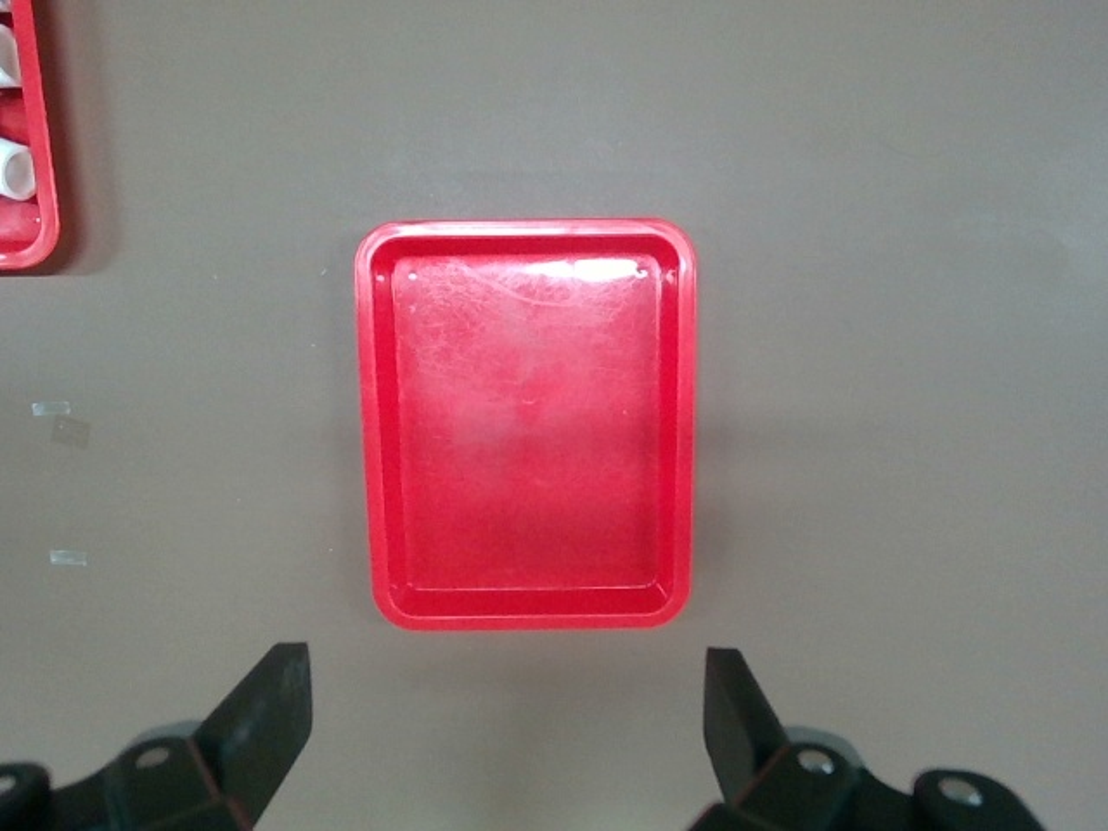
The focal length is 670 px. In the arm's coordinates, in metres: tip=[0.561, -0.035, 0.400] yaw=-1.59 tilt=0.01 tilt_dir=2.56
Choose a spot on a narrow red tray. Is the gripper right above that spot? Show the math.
Narrow red tray: at (523, 421)
Where the gripper would land: (543, 430)
Error right in the picture ~ -0.016 m
Error up in the picture ~ 0.008 m
Picture right, in the arm's axes = (cos(yaw), sin(yaw)) = (cos(-1.59), sin(-1.59)) = (-0.019, -1.000)
Picture up, in the arm's axes = (-sin(yaw), cos(yaw)) = (1.000, -0.019)
Move = error right * picture right + error up * picture up = -0.016 * (-0.019, -1.000) + 0.008 * (1.000, -0.019) = (0.008, 0.016) m
Goal = tip + move = (0.561, -0.035) + (0.008, 0.016) = (0.569, -0.019) m
Length of the move = sqrt(0.008**2 + 0.016**2) = 0.018 m
Lined up (within 0.02 m)? 0.018 < 0.02, so yes
